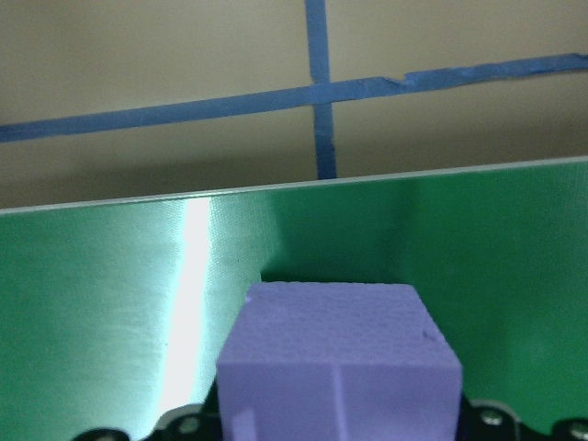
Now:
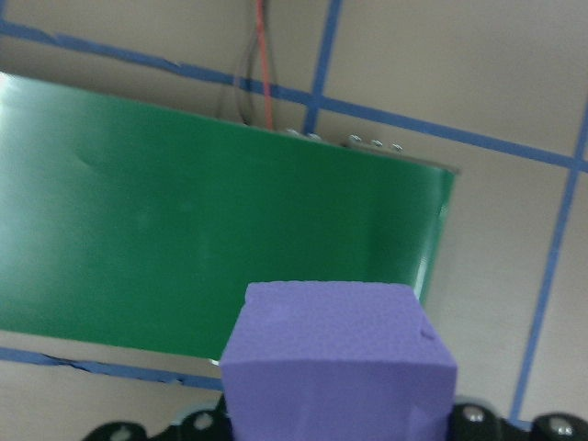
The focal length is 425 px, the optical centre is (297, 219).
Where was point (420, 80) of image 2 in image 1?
out of view
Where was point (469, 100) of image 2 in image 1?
out of view
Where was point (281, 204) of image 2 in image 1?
out of view
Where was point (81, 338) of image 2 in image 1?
out of view
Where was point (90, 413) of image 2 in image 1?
out of view
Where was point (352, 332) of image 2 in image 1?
moved
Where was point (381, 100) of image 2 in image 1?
out of view
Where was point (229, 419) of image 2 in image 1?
on the gripper
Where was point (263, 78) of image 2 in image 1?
out of view
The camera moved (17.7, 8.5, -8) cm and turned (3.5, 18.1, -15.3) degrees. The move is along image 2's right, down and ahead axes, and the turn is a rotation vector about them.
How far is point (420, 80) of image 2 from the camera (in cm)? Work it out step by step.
Same point in image 1: out of view, so can't triangulate
Depth by eye ≈ 34.4 cm
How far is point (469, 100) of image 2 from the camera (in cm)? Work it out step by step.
Same point in image 1: out of view, so can't triangulate
Depth by eye ≈ 35.1 cm
